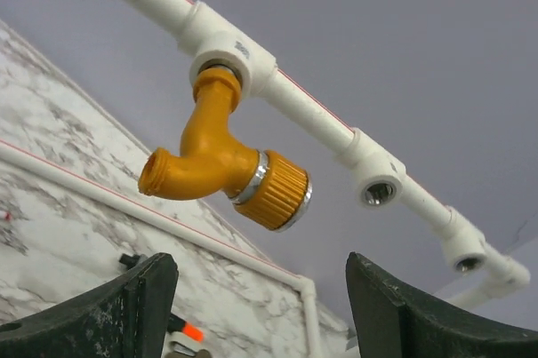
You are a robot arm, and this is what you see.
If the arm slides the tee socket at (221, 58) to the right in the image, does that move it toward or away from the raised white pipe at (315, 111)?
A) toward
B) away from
A) toward
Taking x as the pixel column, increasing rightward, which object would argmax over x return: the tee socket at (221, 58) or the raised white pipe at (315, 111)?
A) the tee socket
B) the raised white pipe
B) the raised white pipe
